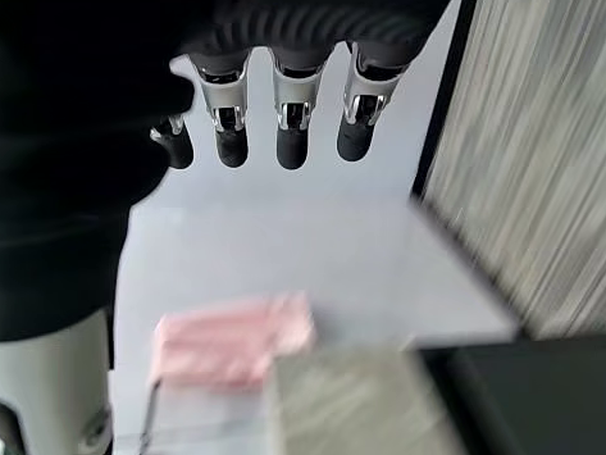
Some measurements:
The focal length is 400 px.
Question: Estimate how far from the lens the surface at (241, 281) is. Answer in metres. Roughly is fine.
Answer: 1.09 metres

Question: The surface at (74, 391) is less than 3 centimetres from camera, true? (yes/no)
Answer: no

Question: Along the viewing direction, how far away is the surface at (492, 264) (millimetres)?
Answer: 1157 millimetres

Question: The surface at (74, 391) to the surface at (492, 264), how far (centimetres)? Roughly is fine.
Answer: 123 centimetres

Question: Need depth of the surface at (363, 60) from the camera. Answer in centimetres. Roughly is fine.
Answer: 12 centimetres

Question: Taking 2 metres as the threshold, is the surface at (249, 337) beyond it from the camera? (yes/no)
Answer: no

